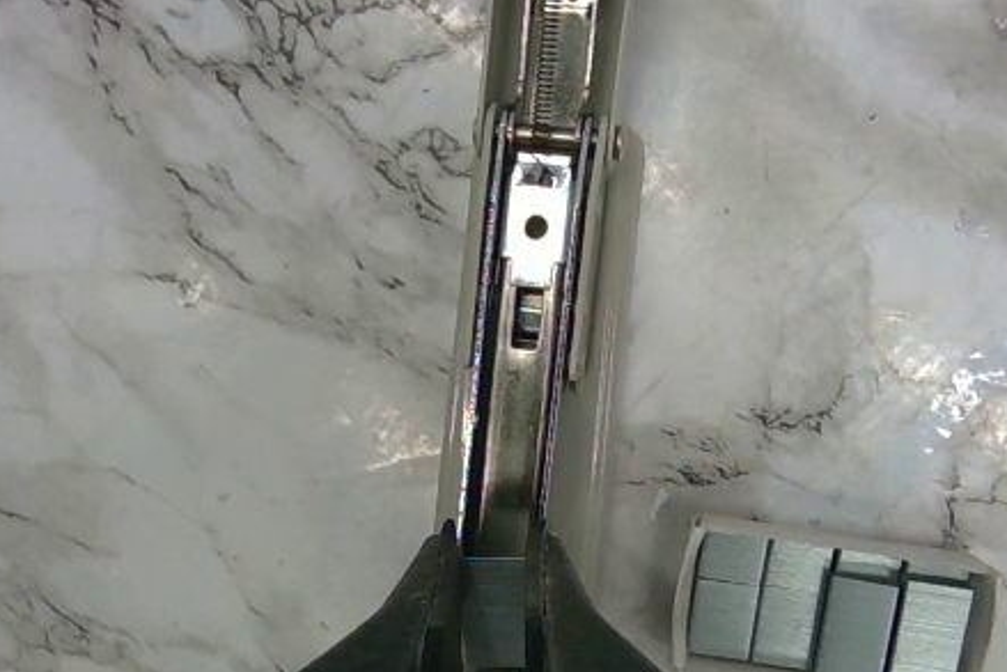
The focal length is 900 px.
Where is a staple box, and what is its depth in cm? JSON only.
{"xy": [831, 608], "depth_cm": 17.5}
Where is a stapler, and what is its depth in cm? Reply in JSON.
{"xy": [537, 232], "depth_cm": 15.1}
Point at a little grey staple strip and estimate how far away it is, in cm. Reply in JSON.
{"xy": [494, 599], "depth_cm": 14.3}
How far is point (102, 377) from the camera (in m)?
0.20
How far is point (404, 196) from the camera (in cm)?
18.3
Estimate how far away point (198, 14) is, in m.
0.18
